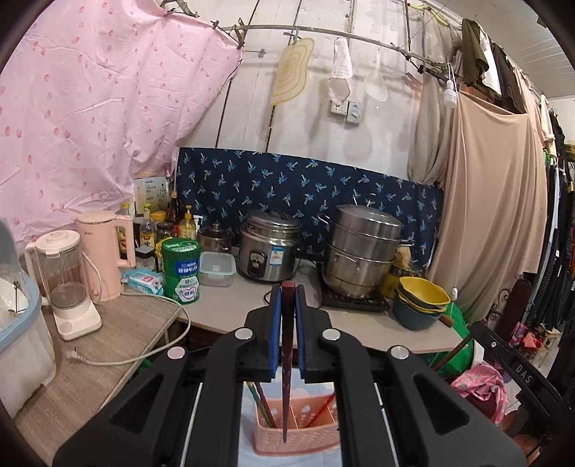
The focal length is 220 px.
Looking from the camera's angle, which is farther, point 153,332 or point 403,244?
point 403,244

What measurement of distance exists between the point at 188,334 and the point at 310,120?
1.169 meters

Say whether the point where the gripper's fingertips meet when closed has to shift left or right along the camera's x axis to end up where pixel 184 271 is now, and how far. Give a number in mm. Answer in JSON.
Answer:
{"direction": "left", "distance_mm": 302}

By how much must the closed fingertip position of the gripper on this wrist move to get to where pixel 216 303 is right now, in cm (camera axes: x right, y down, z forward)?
(-23.7, 19.9, 54.8)

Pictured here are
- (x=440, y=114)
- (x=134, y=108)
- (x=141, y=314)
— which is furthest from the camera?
(x=440, y=114)

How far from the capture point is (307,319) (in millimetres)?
91

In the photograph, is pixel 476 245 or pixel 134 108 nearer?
pixel 134 108

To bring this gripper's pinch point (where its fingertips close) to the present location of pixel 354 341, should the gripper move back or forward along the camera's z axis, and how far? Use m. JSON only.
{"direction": "back", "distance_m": 0.059}

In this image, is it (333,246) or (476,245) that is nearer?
(333,246)

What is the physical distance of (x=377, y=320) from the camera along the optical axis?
741 millimetres

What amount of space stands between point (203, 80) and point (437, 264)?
5.037ft

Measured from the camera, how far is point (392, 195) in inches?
40.77

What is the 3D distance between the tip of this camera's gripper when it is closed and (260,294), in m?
0.703

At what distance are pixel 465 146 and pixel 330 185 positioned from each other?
771 millimetres

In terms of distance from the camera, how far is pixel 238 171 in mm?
1048

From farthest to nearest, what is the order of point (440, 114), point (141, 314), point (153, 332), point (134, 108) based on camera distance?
1. point (440, 114)
2. point (134, 108)
3. point (141, 314)
4. point (153, 332)

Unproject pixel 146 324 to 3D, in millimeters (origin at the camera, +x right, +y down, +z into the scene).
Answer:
(-369, 239, 454)

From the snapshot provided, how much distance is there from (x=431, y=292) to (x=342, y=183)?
0.655 m

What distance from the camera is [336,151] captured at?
1109mm

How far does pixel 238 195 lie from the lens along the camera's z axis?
42.91 inches

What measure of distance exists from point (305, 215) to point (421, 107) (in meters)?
0.950

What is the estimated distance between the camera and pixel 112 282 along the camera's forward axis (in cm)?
48.5

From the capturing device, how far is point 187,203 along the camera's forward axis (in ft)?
3.652

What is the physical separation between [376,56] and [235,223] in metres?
1.318

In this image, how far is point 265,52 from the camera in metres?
0.962

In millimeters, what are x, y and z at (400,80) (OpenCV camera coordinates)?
(682, -926, 974)

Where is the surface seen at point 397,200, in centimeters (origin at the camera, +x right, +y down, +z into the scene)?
(57.3, -16.8, 104.4)
